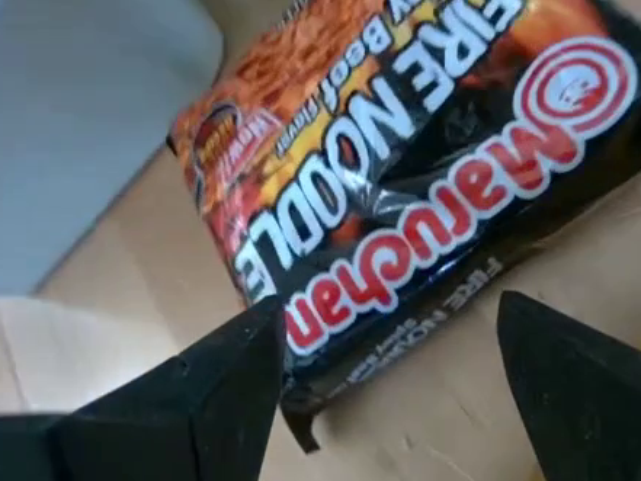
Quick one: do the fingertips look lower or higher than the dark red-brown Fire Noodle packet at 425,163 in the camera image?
lower

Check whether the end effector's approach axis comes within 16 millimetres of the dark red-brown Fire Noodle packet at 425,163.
no

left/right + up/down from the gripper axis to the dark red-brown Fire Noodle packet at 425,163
6 millimetres right; 34 millimetres up

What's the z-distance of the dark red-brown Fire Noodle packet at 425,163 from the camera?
103 millimetres

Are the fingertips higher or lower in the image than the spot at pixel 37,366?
higher

